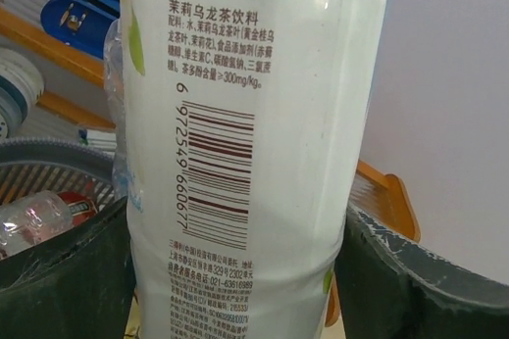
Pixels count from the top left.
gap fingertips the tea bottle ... 58 millimeters
